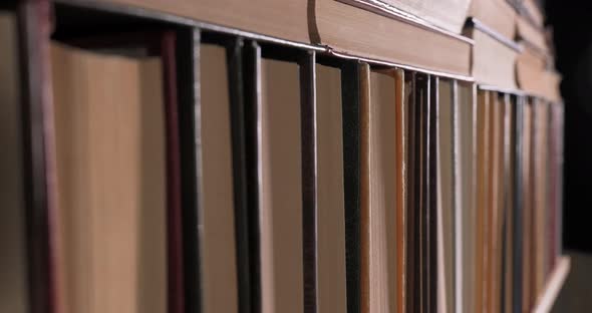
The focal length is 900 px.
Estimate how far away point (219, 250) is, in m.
0.448
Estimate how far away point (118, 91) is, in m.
0.414
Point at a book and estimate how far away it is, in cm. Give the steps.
Location: (492, 57)
Edges: (474, 23), (512, 89)
Apparent span = sqrt((512 - 474)**2 + (89 - 23)**2) = 76 px
Physical span ~ 6.3 cm
Depth = focal length * physical span / apparent span = 900 * 6.3 / 76 = 74.6 cm
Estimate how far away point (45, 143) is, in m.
0.387
